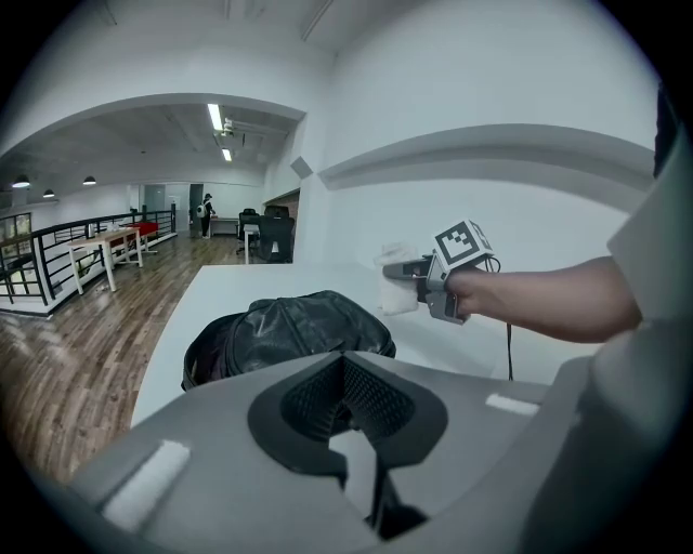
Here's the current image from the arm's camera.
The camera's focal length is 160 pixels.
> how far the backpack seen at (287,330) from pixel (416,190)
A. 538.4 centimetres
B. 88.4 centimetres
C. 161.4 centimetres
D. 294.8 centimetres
B. 88.4 centimetres
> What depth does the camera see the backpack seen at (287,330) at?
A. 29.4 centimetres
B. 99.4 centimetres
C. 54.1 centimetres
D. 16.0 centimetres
A. 29.4 centimetres
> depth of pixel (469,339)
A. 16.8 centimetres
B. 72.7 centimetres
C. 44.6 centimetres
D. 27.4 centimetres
C. 44.6 centimetres
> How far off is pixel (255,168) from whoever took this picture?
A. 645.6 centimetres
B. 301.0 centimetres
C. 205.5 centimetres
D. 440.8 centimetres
D. 440.8 centimetres
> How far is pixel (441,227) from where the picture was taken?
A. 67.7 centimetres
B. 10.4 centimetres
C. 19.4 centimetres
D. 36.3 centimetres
A. 67.7 centimetres
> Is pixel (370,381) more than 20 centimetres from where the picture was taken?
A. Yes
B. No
B. No
